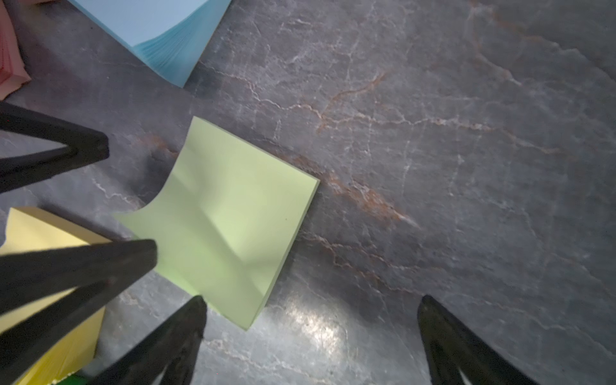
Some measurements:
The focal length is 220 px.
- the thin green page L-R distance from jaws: Left 4.7 centimeters
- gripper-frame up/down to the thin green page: Up 2.3 centimeters
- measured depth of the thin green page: 11.5 centimeters
